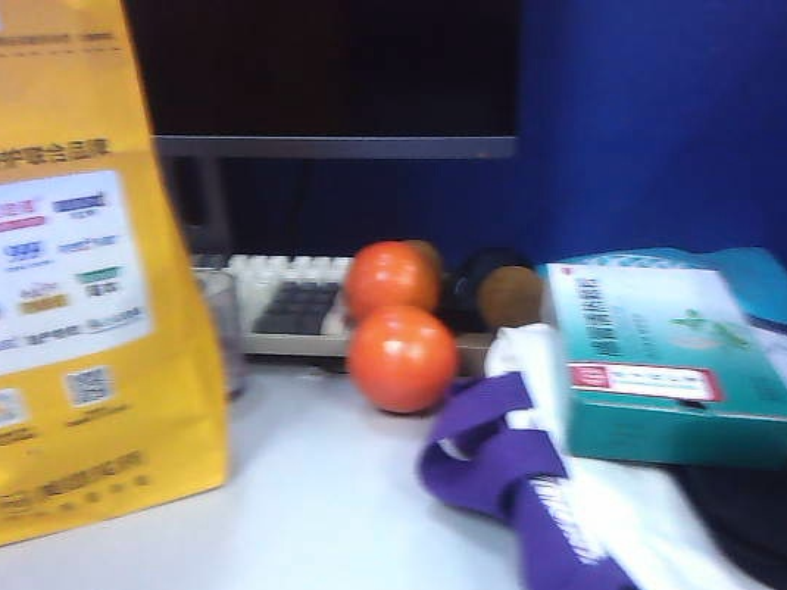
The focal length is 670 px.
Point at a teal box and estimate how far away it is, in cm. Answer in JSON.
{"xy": [662, 362], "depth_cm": 34.2}
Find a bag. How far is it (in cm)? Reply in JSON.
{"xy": [69, 278], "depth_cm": 31.7}
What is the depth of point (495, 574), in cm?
34.4
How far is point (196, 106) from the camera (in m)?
0.514
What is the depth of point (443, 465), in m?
0.389
